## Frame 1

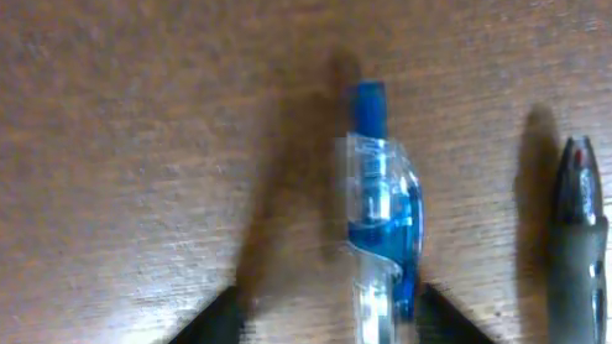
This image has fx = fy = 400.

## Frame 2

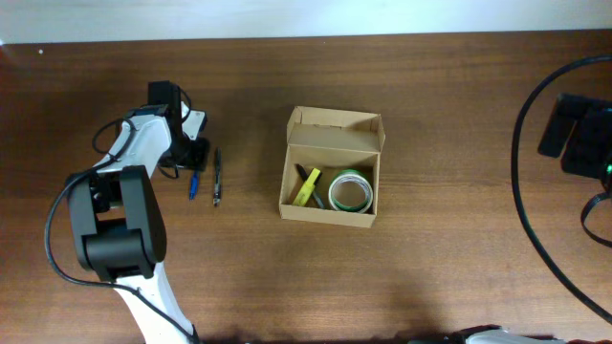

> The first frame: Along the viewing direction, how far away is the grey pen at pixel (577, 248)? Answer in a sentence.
The distance between the lens and the grey pen at pixel (577, 248) is 7.9 cm.
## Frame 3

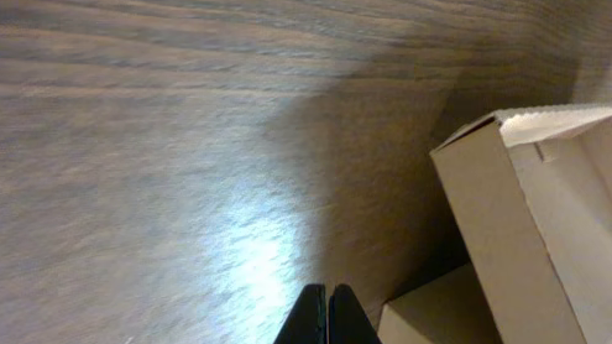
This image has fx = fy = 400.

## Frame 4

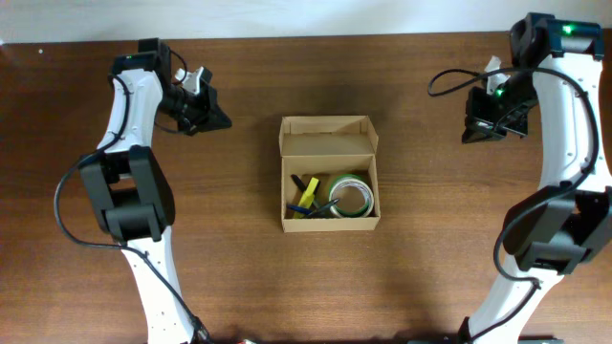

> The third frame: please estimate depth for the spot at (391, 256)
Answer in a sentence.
Seen from the camera, the spot at (391, 256) lies at a depth of 23.0 cm.
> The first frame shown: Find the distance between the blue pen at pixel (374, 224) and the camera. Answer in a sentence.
Seen from the camera, the blue pen at pixel (374, 224) lies at a depth of 8.2 cm.
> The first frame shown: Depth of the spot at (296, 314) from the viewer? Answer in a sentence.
In camera coordinates, the spot at (296, 314) has a depth of 10.1 cm.
